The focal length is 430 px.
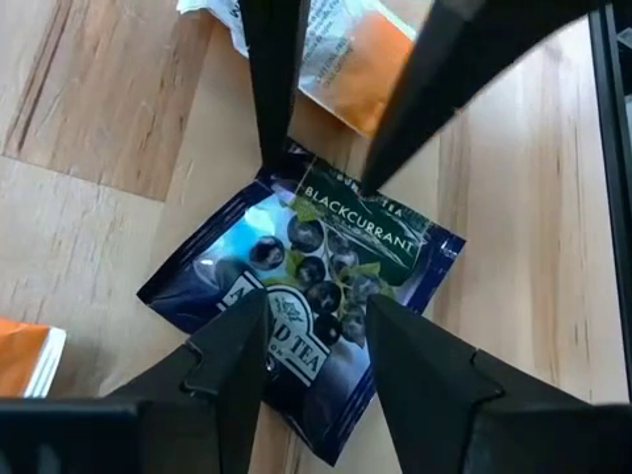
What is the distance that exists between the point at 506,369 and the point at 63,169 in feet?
0.350

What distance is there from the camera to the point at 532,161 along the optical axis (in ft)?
0.573

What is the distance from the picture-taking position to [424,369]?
7.5 centimetres

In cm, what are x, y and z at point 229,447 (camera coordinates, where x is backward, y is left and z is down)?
(-6.7, 1.4, 3.3)

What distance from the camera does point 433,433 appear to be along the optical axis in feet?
0.238

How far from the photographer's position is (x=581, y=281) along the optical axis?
174 mm

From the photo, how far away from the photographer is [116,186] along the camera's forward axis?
10.7cm

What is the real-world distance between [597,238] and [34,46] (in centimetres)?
20.9

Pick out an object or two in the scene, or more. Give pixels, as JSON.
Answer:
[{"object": "blackcurrant sachet", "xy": [302, 296]}]

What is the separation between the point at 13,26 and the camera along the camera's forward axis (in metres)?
0.104

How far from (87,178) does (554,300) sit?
165mm

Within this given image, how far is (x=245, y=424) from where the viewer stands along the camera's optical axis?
0.078m

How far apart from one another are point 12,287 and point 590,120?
0.224 meters

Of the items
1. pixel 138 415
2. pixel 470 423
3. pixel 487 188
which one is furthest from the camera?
pixel 487 188

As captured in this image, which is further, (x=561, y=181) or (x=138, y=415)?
(x=561, y=181)

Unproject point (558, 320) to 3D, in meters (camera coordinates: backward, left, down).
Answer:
(-0.165, -0.090, 0.031)

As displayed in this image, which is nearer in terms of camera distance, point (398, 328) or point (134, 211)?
point (398, 328)

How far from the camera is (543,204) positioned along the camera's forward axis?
0.173m
